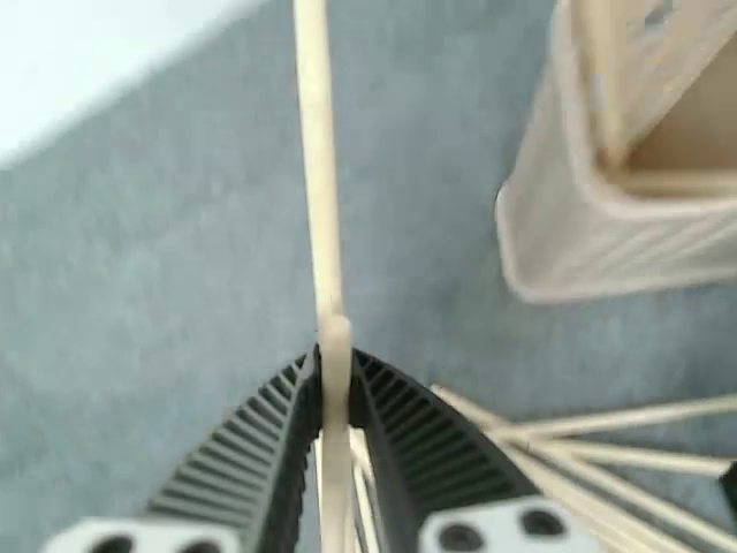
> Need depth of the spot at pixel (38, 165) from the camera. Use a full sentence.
As far as I can tell, the spot at pixel (38, 165) is 14.7 in from the camera.
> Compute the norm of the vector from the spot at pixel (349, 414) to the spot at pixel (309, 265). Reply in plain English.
Straight-line distance, the spot at pixel (349, 414) to the spot at pixel (309, 265): 8.3 in.
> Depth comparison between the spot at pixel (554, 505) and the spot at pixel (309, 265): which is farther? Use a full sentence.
Comparing the spot at pixel (309, 265) and the spot at pixel (554, 505), the more distant object is the spot at pixel (309, 265).
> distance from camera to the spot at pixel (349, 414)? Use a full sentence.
The image puts the spot at pixel (349, 414) at a depth of 4.9 in.
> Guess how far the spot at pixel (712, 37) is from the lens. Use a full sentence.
From the viewpoint of this photo, the spot at pixel (712, 37) is 7.4 in away.
